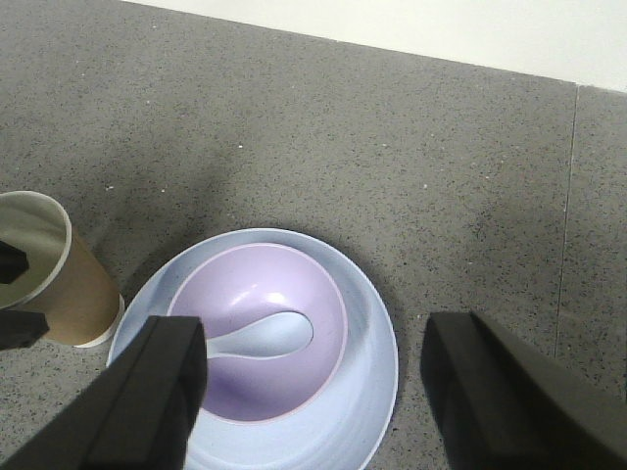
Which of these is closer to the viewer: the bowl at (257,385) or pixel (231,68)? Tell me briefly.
The bowl at (257,385), it seems.
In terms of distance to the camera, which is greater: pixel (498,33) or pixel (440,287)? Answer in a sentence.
Pixel (498,33) is further away.
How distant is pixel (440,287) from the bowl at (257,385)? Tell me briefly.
About 18 centimeters.
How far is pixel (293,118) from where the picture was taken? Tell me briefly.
Around 53 centimeters.
